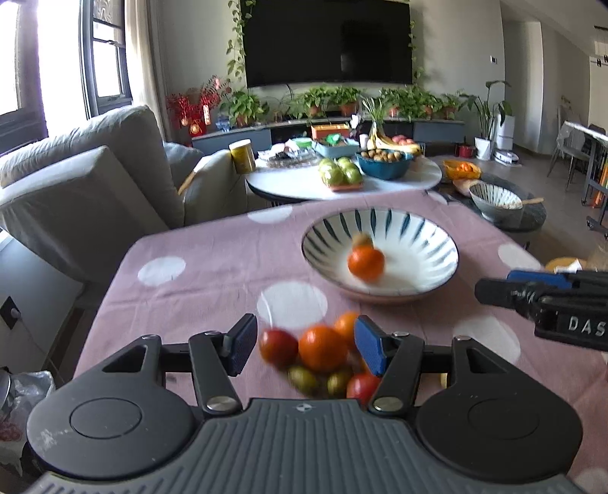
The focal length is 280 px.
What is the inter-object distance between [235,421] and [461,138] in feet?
10.683

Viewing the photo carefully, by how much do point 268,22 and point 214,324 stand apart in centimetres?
257.5

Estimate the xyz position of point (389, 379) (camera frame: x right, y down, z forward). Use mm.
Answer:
(24, 35, 71)

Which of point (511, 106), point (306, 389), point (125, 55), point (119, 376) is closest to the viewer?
point (119, 376)

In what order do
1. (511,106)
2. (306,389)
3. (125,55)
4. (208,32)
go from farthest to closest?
1. (511,106)
2. (208,32)
3. (125,55)
4. (306,389)

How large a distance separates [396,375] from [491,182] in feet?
4.001

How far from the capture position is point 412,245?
341 mm

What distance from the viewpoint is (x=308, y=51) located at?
2.027 metres

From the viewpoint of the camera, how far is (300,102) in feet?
7.301

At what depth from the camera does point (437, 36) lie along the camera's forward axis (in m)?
2.035

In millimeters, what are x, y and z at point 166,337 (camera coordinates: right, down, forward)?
(-134, 81, 246)

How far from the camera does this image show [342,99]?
220.5 centimetres

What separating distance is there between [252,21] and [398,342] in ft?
8.740

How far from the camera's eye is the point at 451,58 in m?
2.174

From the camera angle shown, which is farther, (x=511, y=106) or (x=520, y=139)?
(x=520, y=139)

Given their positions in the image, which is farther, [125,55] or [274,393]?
[125,55]

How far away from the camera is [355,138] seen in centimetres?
125.1

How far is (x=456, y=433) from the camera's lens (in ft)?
0.145

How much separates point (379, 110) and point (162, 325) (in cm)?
127.2

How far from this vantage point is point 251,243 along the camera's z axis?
1.255ft

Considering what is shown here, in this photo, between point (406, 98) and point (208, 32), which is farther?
point (406, 98)

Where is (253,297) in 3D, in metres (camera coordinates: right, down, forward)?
(-0.052, 0.045, 0.291)

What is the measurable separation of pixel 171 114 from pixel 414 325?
96.96 inches
